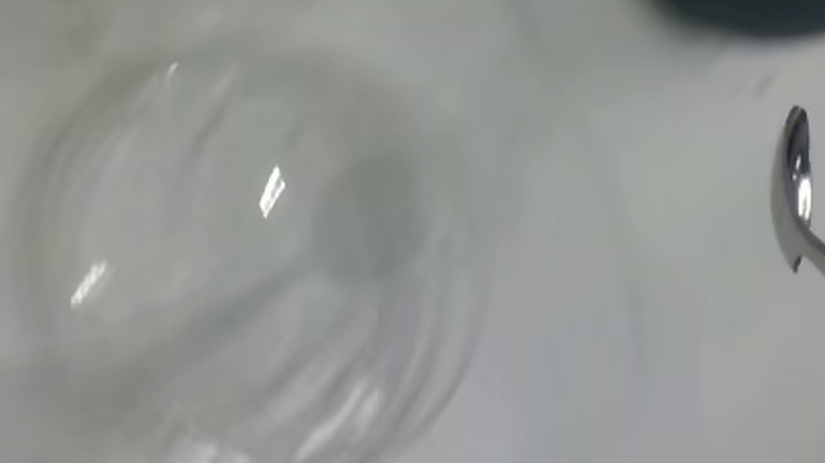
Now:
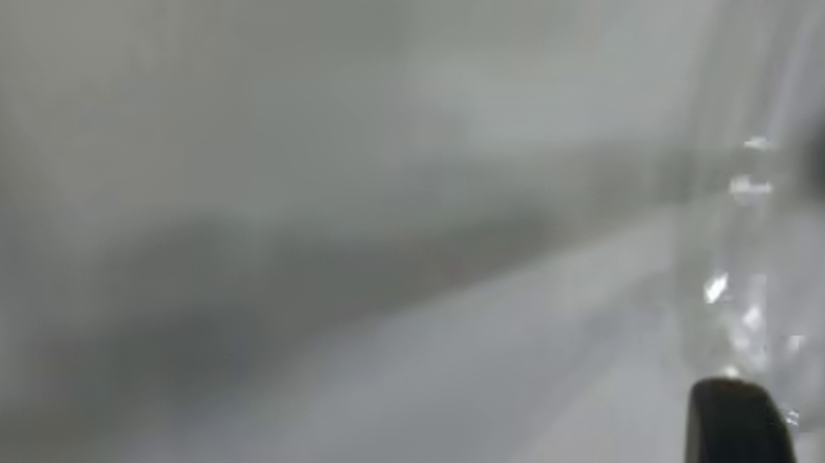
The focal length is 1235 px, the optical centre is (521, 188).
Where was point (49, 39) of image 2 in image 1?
out of view
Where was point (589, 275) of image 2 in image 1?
out of view
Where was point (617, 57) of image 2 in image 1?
out of view
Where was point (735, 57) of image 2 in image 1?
[110, 213]
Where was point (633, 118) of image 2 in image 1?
out of view
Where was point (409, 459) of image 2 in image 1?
out of view
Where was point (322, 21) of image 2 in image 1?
out of view
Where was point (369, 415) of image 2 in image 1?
out of view
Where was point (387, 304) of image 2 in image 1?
out of view
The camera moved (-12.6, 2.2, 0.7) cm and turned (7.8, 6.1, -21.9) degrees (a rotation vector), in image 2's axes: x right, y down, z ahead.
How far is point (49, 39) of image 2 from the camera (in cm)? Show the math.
In image 1: out of view, so can't triangulate
Estimated depth ≈ 9.2 cm
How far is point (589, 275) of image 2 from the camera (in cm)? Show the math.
In image 1: out of view, so can't triangulate
Estimated depth ≈ 16.8 cm
